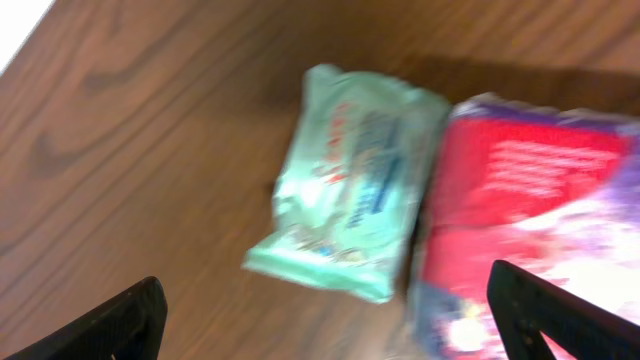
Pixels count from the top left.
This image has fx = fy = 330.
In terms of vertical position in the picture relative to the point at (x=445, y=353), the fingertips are further up.
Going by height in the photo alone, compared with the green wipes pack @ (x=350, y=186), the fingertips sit lower.
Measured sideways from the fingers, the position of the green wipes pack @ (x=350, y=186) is 17 mm right.
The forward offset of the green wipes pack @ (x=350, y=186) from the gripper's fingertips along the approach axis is 78 mm.
